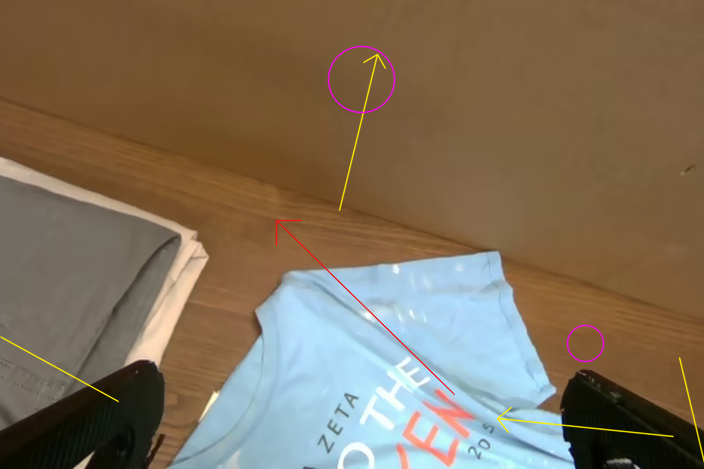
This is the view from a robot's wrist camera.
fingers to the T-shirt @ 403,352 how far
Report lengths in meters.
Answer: Roughly 0.378 m
